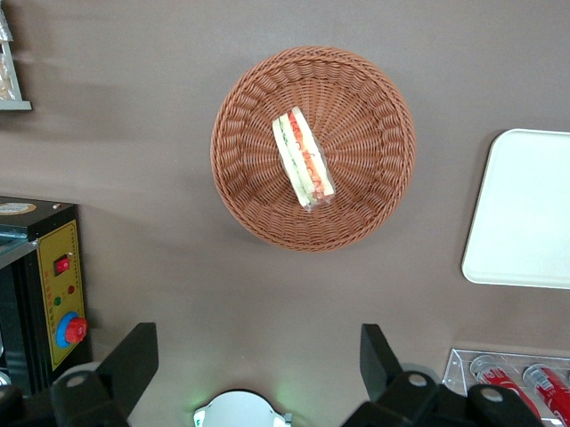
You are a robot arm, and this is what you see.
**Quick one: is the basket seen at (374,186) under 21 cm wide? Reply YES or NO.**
NO.

